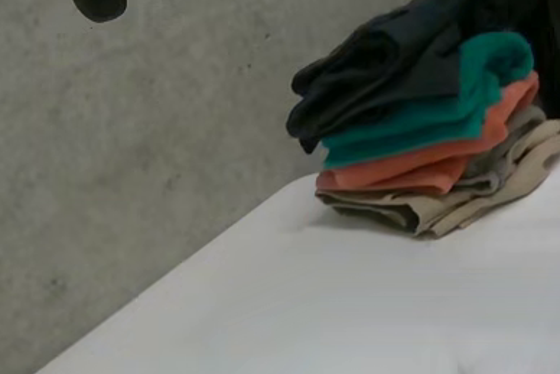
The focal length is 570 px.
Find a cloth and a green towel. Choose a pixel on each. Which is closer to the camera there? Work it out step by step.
Cloth: at (399, 59), depth ≈ 53.0 cm
Green towel: at (494, 62), depth ≈ 59.2 cm
Depths: 53.0 < 59.2
Closer to the camera: cloth
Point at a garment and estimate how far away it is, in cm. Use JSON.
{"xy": [420, 214], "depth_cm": 55.9}
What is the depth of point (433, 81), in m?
0.540
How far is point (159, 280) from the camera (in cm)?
77.3
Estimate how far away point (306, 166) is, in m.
1.021
